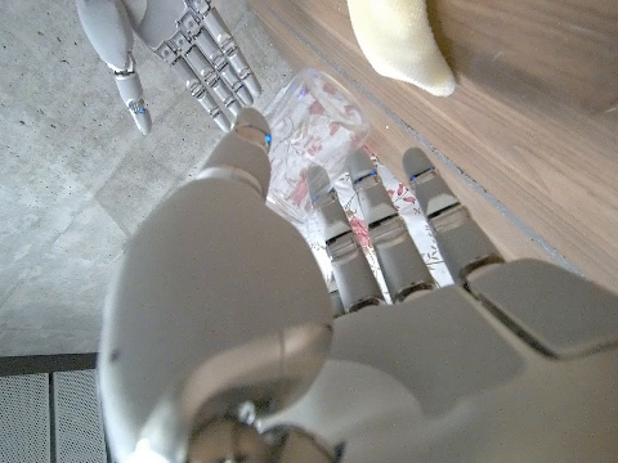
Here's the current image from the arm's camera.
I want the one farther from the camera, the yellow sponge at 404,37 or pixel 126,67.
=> pixel 126,67
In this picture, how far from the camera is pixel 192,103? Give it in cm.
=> 85.1 cm
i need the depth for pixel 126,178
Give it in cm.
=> 90.1 cm
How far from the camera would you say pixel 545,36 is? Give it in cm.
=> 12.8 cm
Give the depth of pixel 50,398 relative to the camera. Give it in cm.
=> 117.1 cm
